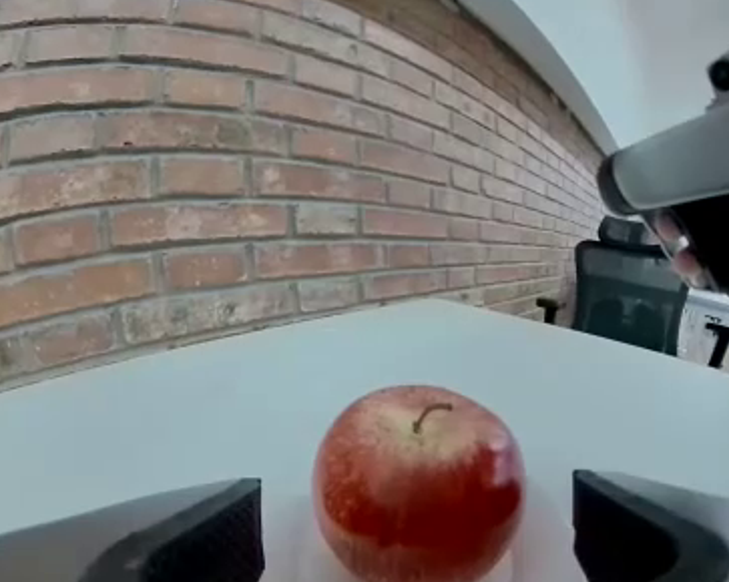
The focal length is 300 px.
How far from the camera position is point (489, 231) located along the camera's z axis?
76.0 centimetres

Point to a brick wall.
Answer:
[89, 195]

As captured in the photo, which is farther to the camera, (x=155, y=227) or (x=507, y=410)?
(x=155, y=227)

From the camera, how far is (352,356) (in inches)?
13.43

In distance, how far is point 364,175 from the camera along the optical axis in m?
0.515

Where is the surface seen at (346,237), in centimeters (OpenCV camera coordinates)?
(-3.1, -8.8, 51.1)

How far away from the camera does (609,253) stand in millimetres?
1046

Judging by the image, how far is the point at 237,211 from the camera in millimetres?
408

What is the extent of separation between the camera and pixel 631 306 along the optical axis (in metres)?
0.934

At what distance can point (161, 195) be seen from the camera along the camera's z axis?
34.9 centimetres

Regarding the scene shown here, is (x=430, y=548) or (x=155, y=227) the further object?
(x=155, y=227)

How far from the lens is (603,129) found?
3.330ft

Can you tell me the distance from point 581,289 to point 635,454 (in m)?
1.240

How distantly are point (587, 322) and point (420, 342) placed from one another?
1112 mm

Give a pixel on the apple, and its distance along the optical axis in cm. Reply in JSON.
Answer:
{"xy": [418, 490], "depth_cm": 6.6}

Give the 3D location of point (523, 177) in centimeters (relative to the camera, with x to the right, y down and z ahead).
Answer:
(46.8, -36.5, 83.7)

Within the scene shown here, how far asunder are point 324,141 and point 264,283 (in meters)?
0.234

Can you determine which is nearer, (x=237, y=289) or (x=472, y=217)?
(x=237, y=289)

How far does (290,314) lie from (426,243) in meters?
0.317
